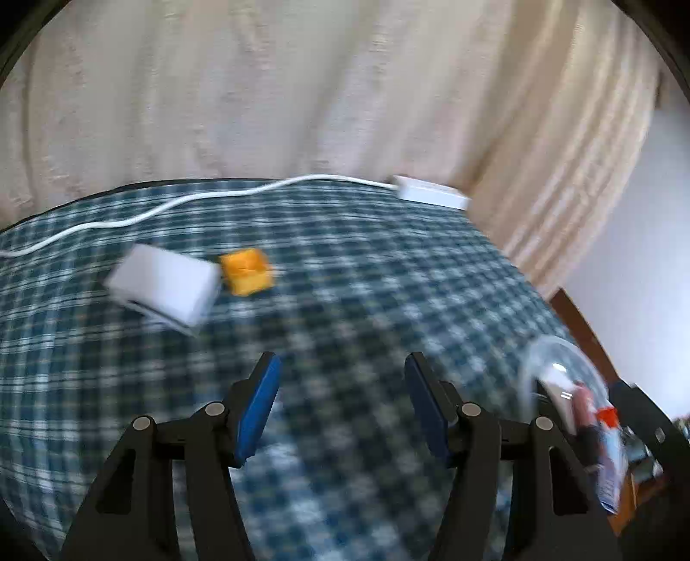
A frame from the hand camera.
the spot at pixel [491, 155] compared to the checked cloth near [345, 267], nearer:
the checked cloth near [345, 267]
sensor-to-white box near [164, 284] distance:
157 millimeters
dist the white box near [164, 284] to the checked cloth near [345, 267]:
174 millimeters
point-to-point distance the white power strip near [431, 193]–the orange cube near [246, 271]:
380 millimeters
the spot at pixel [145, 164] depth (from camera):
248 millimeters
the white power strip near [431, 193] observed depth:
447 millimeters
